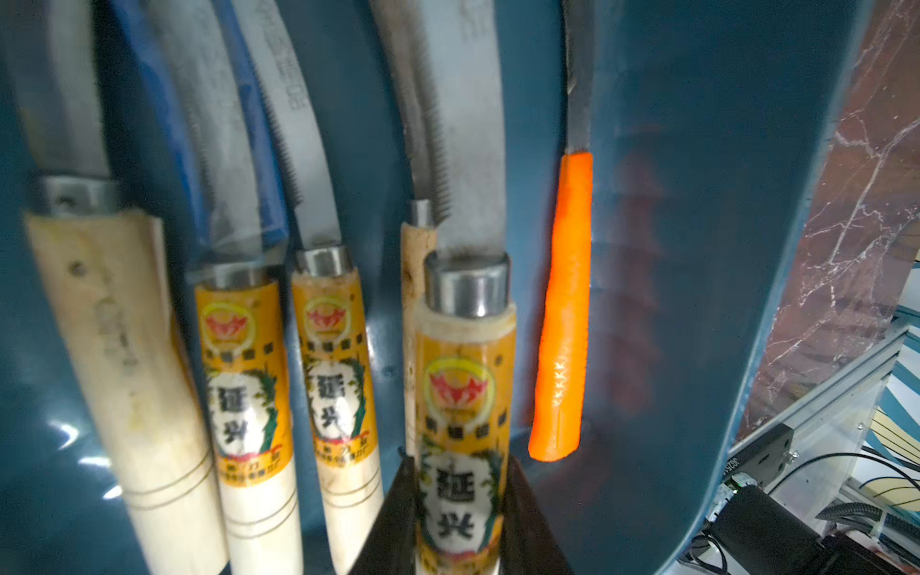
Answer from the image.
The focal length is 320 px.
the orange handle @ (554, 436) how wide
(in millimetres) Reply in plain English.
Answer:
Roughly 21 millimeters.
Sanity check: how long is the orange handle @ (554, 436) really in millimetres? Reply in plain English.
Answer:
146 millimeters or so.
